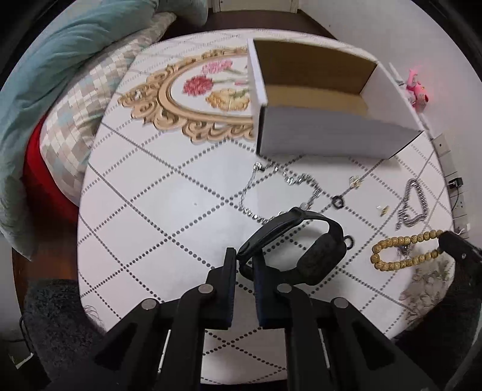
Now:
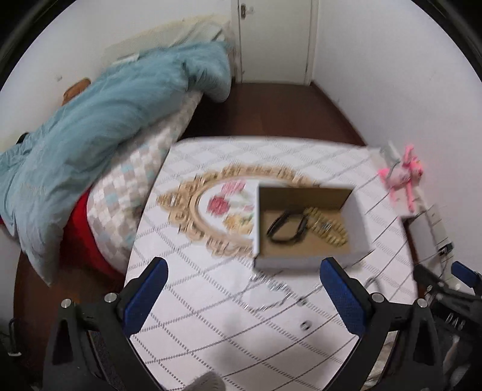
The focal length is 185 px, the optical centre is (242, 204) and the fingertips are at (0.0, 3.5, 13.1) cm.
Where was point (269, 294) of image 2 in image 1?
[287, 189]
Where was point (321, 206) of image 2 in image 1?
[336, 88]
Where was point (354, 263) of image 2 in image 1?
[391, 156]
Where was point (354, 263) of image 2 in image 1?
[390, 156]
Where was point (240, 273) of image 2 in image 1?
[237, 160]
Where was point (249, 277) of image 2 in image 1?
[253, 165]
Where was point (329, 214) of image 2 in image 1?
[349, 96]
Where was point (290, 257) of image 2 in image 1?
[314, 108]
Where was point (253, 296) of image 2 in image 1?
[263, 195]
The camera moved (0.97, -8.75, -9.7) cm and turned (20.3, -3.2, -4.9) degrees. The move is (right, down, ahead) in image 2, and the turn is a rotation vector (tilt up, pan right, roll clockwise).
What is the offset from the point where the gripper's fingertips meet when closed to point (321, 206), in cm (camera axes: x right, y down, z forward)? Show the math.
Match in image 1: (336, 88)
Lens distortion: too large to triangulate
Depth by eye ~ 33.1 cm
Right of the camera ~ 15.0 cm
Down from the camera ~ 0.4 cm
Offset = (right, down, depth) - fingertips = (15.0, 0.4, 33.1) - (0.0, 3.5, 13.1) = (15.0, -3.1, 20.0) cm
If I closed now, would that point be between the fingertips? no
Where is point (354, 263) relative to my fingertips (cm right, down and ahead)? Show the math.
Match in image 1: (391, 156)
Lens distortion: too large to triangulate
Depth by eye ~ 26.1 cm
Right of the camera ~ 19.0 cm
Down from the camera ~ 10.0 cm
Offset = (right, down, depth) - fingertips = (19.0, 10.0, 26.1) - (0.0, 3.5, 13.1) = (19.0, 6.5, 13.0) cm
If I closed now, would that point be between the fingertips? no
